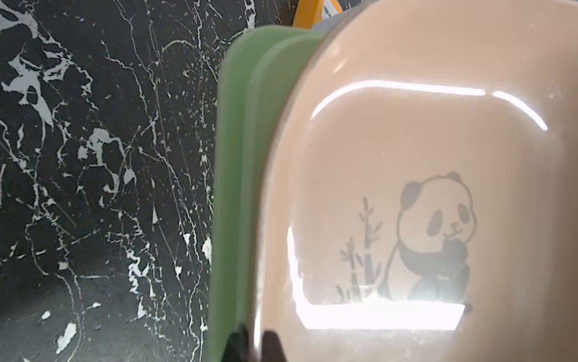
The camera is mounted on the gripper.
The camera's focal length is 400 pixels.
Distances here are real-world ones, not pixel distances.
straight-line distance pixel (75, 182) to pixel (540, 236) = 0.236m
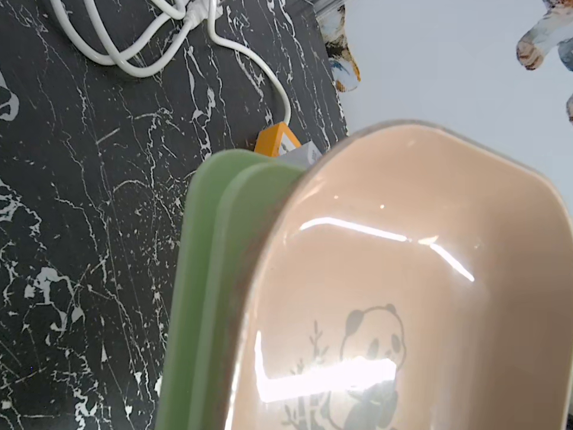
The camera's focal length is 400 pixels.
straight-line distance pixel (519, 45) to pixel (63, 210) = 0.660m
